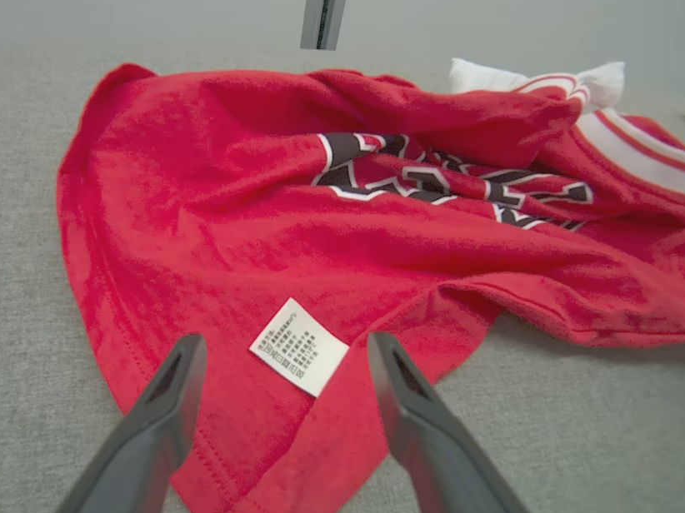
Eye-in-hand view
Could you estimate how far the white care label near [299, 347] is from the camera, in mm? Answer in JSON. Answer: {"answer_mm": 158}
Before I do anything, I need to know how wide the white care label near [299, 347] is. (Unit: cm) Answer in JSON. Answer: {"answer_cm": 3.1}
